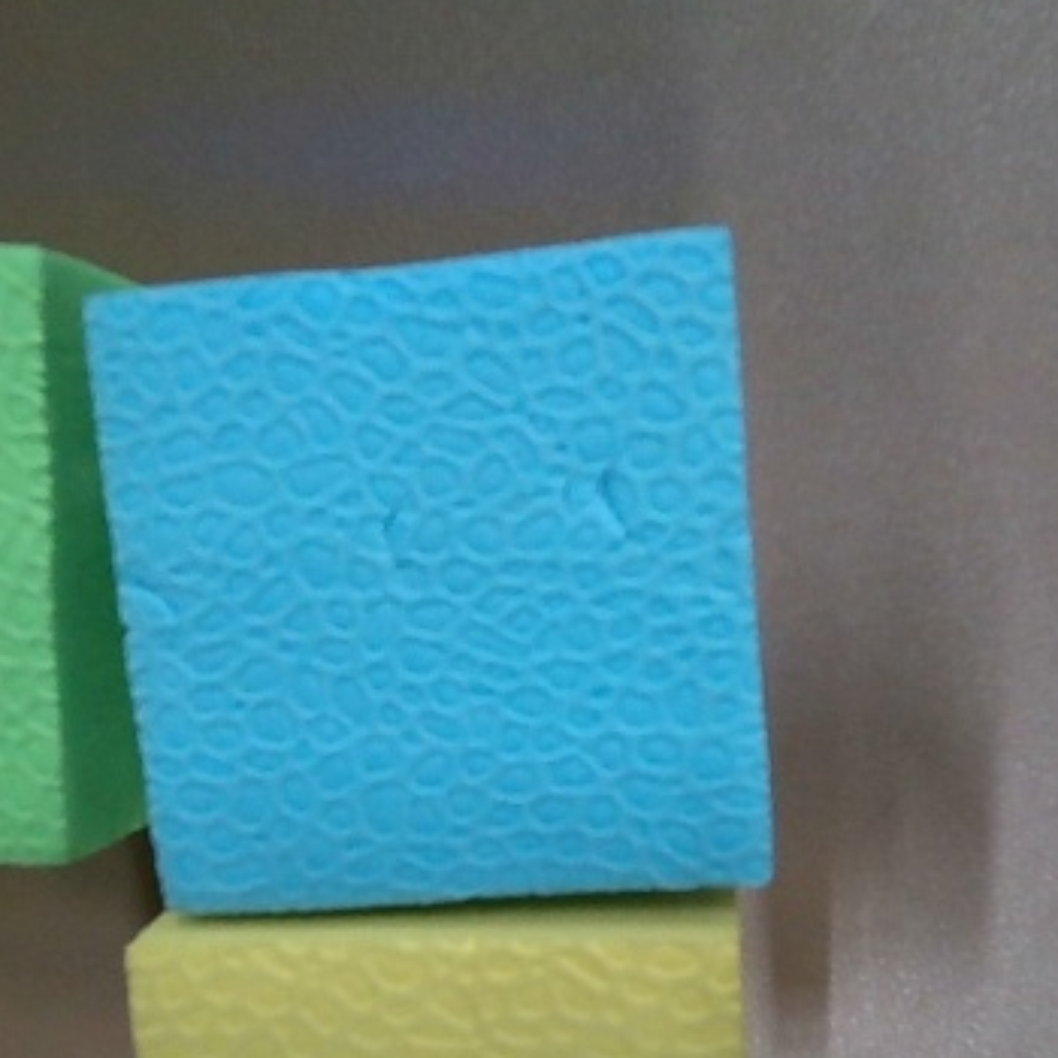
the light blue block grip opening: 2.2 inches
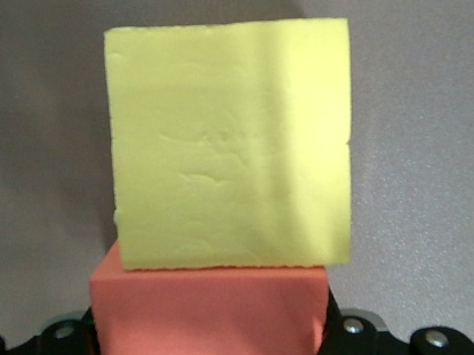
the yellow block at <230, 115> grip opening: 2.4 inches
